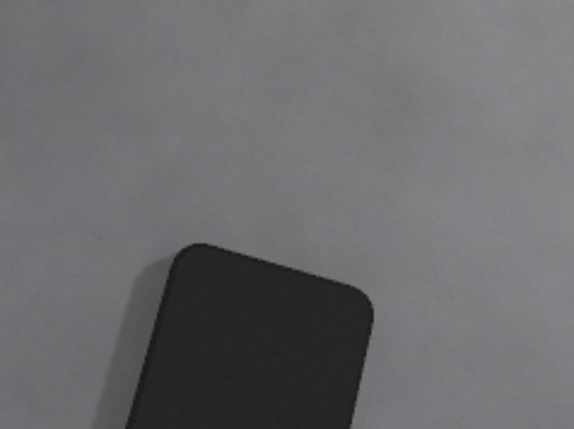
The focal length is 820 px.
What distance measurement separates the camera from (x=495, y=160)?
33.4 cm

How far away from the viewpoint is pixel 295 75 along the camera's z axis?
322 millimetres

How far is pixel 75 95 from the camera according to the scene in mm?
300

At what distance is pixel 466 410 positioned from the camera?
0.31 m
